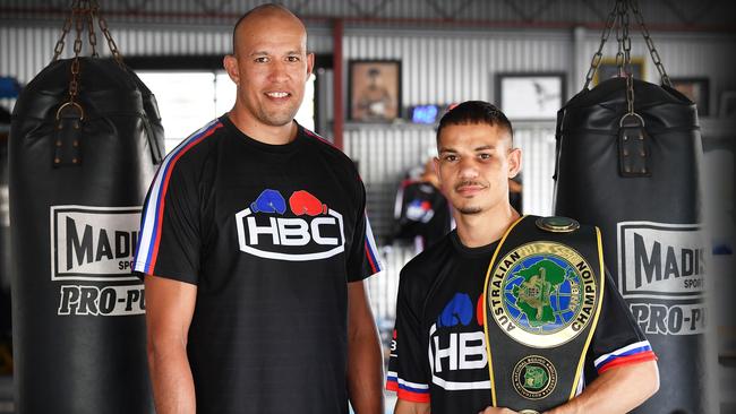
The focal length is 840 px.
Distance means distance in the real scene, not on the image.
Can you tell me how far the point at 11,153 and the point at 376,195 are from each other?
748 cm

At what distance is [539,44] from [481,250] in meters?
8.52

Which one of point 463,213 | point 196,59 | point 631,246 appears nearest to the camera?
point 463,213

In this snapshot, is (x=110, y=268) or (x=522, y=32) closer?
(x=110, y=268)

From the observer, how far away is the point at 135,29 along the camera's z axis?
960 centimetres

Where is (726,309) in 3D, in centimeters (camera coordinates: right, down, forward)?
(141, 40, 331)

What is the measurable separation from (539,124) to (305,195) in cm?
784

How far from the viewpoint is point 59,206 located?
2449mm

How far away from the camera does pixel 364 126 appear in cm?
967

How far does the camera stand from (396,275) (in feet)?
32.6

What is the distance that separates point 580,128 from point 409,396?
0.98m

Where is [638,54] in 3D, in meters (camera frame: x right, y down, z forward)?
(3.23, -1.82, 10.08)

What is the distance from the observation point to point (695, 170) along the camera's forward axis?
2455 mm

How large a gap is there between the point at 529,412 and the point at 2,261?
21.2 ft

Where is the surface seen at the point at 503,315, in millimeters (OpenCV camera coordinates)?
(301, 241, 1879)

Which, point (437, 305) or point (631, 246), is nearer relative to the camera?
point (437, 305)

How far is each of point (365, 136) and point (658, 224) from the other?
7546 mm

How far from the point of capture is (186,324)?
204 cm

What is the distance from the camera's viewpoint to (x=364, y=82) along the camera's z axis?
9.74 meters

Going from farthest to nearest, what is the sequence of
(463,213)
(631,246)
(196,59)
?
(196,59) → (631,246) → (463,213)

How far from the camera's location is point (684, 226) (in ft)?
7.84

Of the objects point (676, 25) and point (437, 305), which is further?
point (676, 25)

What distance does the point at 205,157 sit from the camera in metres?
2.13
